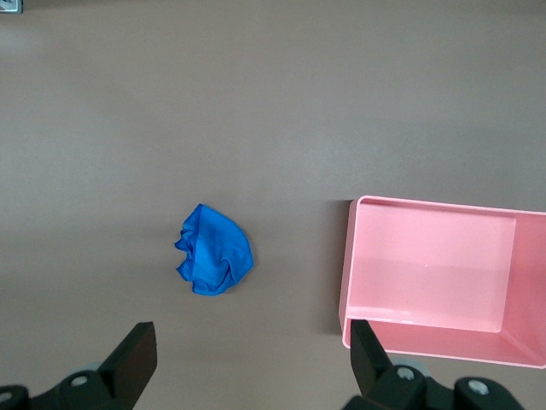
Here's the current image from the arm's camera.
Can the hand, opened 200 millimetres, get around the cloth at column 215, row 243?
Yes.

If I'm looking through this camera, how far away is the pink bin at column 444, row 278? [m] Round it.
About 0.60 metres.

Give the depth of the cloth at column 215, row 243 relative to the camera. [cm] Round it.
About 59 centimetres.

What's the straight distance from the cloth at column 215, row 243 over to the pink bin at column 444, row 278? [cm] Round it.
About 42 centimetres.

